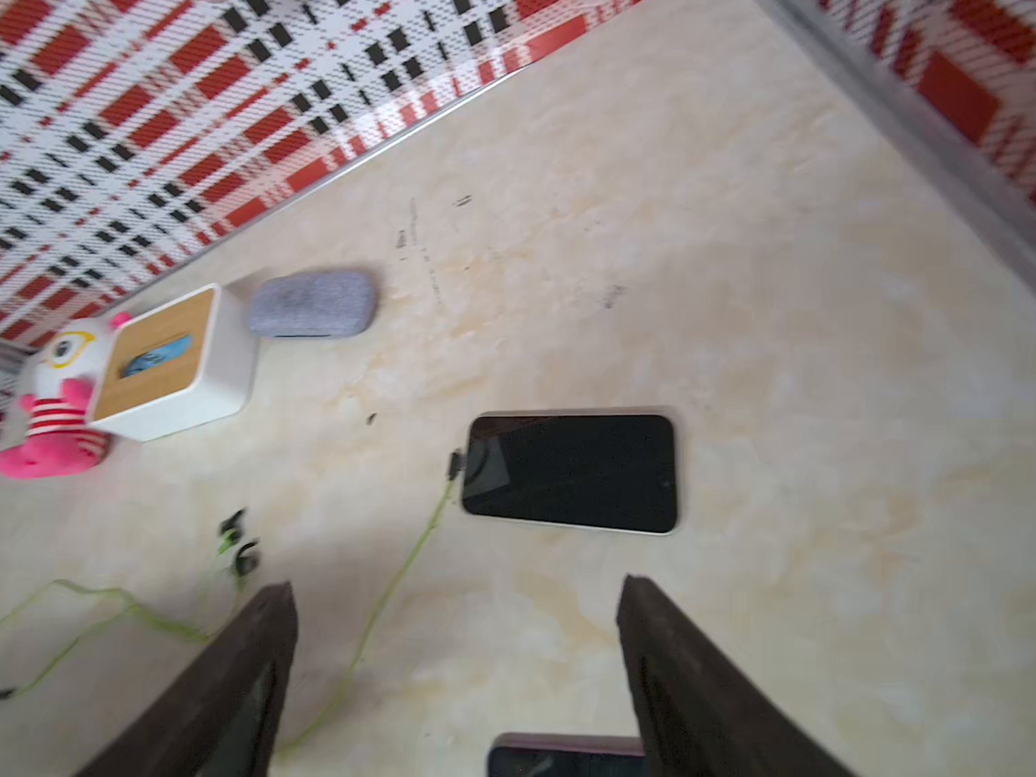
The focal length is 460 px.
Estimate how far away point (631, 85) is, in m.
0.434
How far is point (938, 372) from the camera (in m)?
0.252
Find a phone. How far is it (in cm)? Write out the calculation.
Pixel: (566, 469)
Endpoints: (465, 466), (676, 474)
Apparent size = √((676 − 465)² + (474 − 466)²) = 211 px
Actual size ≈ 14.2 cm
Depth = focal length × actual size ÷ apparent size = 460 × 14.2 ÷ 211 = 31.0 cm
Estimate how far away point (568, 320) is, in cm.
36.4
